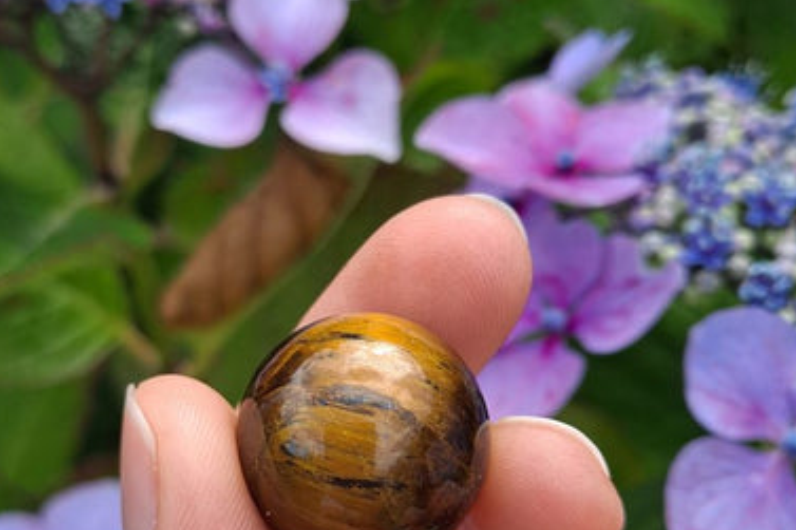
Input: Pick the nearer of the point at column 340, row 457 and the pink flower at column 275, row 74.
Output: the point at column 340, row 457
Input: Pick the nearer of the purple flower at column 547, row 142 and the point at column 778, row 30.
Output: the purple flower at column 547, row 142
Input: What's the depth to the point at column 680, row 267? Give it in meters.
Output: 0.292 m
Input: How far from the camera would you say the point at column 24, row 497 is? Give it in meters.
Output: 0.365 m
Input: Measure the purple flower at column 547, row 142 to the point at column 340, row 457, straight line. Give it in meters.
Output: 0.086 m
